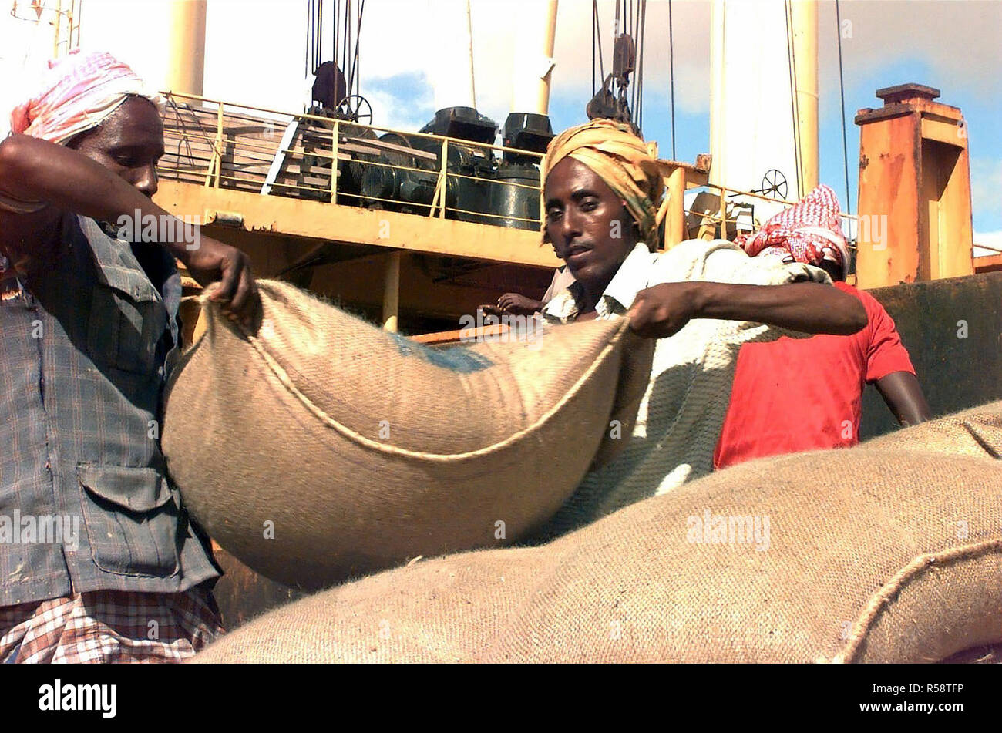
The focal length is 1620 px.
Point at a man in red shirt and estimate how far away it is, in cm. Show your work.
Pixel: (814, 364)
Edges: (801, 448), (834, 193)
Span in pixels = √((834 - 801)² + (448 - 193)²) = 257 px
Physical span ≈ 59.0 cm
Depth = focal length · physical span / span in pixels = 1620 · 59.0 / 257 = 371.9 cm
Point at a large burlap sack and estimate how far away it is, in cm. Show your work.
Pixel: (387, 437)
Edges: (166, 452), (635, 408)
Span in pixels = √((635 - 166)² + (452 - 408)²) = 471 px
Physical span ≈ 69.8 cm
Depth = focal length · physical span / span in pixels = 1620 · 69.8 / 471 = 240.1 cm
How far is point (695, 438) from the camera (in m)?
2.797
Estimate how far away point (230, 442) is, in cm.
236.4
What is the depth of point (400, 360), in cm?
235.9
